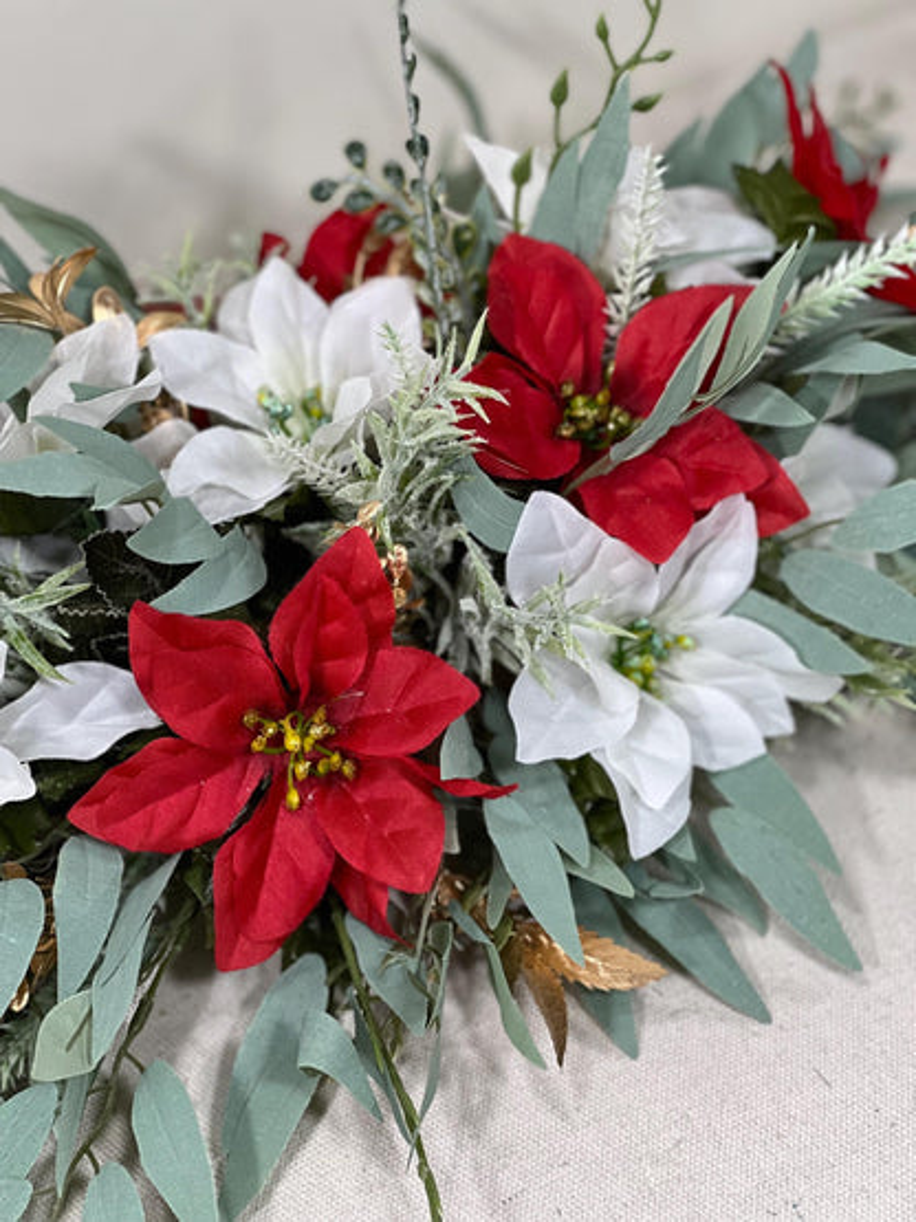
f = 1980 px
* **length (the eucalyptus leaf located at (269, 1084)):** 8.7cm
* **the eucalyptus leaf located at (269, 1084) width:** 2.6cm
* **the frosted white sprig located at (637, 243) distance to camera:** 66.5cm
* **the white poinsettia flower located at (657, 666) est. width:** 11.8cm
